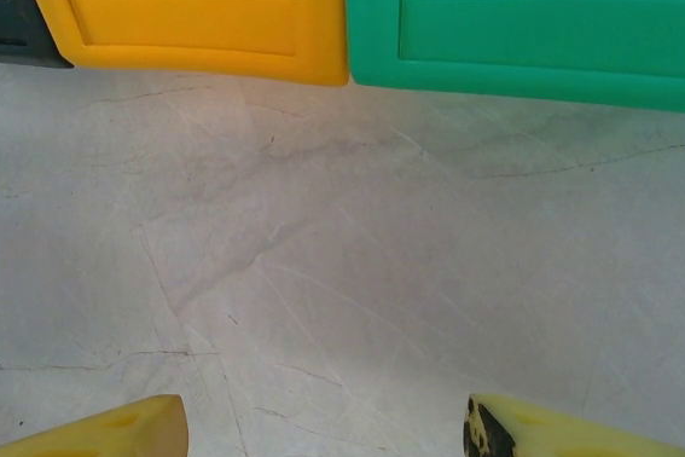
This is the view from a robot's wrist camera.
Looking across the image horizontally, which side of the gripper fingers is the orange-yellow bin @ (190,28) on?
left
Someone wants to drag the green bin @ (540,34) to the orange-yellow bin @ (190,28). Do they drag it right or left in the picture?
left
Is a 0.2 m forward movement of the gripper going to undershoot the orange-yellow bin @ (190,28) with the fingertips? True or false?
False
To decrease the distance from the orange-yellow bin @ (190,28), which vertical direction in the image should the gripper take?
up
